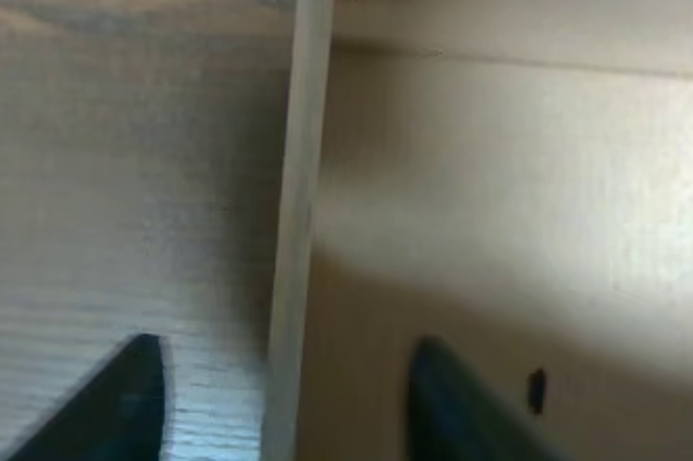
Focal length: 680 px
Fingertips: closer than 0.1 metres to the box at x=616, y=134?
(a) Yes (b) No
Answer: b
